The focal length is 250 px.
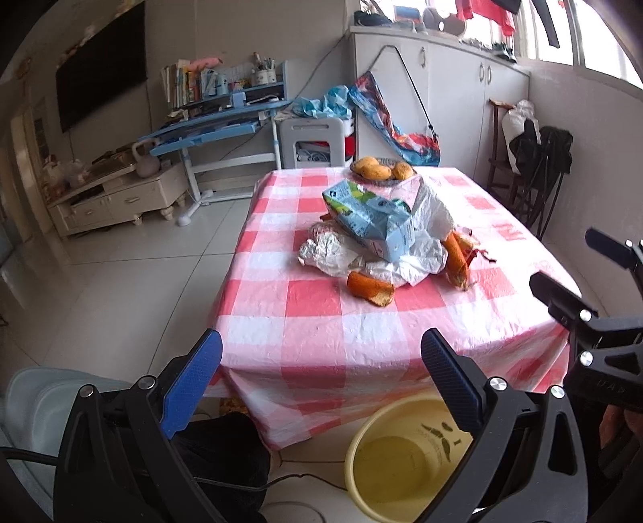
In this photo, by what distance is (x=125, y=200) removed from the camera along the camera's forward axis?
1224 millimetres

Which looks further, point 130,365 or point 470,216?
point 130,365

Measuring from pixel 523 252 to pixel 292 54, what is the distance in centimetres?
149.7

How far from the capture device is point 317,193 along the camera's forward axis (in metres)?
0.460

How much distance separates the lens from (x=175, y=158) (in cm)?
133.7

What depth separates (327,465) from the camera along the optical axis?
1.355ft

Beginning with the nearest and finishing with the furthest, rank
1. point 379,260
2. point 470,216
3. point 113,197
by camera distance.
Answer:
1. point 379,260
2. point 470,216
3. point 113,197

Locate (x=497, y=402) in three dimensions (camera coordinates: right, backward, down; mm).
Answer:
(55, -52, 43)

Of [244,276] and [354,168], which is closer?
[244,276]

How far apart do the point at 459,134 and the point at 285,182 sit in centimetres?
124.6

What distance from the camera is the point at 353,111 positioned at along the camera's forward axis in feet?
3.648

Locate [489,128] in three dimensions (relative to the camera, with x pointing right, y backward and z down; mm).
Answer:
(1040, -1089, -816)

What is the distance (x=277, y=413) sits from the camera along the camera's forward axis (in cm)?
26.1

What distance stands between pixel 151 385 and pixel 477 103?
166.9cm

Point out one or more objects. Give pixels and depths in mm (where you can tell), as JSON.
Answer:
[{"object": "blue desk", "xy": [217, 128], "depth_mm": 922}, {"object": "yellow bin", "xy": [402, 455], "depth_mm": 389}, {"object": "pink checked cloth", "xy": [314, 322], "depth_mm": 231}, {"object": "white stool", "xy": [318, 141], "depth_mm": 1184}, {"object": "pale chair", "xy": [44, 394]}, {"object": "blue-green carton", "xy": [370, 217], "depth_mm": 279}]

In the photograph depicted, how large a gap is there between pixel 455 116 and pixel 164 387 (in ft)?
5.164

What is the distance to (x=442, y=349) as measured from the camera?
8.8 centimetres

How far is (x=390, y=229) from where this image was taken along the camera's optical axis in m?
0.241
